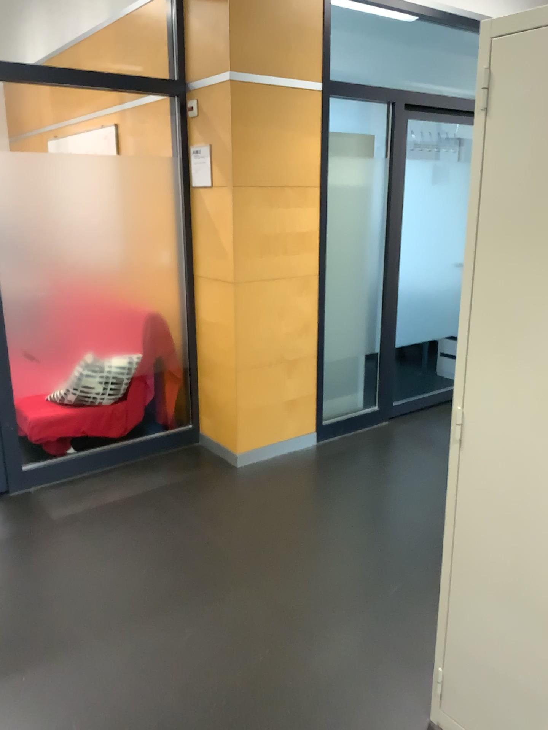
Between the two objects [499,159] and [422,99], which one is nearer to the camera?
[499,159]

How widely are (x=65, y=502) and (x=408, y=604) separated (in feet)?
5.85

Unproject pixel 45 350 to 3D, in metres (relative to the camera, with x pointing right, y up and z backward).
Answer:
(-1.21, 0.03, -3.26)

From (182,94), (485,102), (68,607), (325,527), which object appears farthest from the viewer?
(182,94)

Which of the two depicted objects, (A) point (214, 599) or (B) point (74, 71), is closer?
(A) point (214, 599)

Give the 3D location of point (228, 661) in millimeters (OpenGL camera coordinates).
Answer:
(-149, -1021, -2053)

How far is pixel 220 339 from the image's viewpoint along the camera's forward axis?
3529 millimetres

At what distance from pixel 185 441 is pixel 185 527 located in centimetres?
103

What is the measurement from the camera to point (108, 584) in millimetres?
2457

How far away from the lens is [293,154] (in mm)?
3363

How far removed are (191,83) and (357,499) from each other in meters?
2.34

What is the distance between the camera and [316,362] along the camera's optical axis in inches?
148

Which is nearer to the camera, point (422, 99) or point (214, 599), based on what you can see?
point (214, 599)

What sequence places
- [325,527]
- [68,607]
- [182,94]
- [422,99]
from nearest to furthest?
[68,607]
[325,527]
[182,94]
[422,99]

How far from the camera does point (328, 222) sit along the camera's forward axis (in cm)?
368

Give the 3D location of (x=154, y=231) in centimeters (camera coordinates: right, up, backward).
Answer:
(-68, 73, -353)

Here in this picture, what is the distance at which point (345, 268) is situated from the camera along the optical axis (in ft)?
13.1

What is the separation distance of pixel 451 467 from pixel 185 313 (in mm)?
2398

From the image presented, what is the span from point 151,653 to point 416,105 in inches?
133

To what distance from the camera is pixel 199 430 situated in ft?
12.8

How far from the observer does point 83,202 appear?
3.21m

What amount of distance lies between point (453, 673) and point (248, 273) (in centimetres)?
221

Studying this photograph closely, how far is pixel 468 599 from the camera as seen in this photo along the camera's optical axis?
1.64 metres
